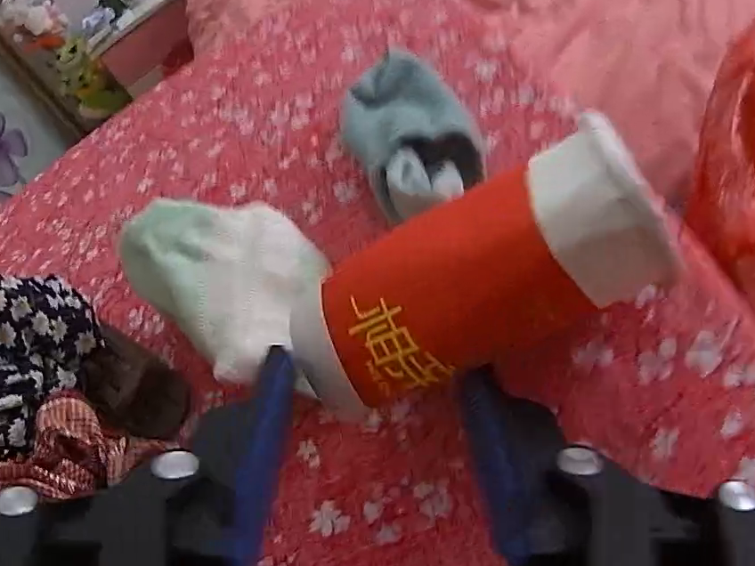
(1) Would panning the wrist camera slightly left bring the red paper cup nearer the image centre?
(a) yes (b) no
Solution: b
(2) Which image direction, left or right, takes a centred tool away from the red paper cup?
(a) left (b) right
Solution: a
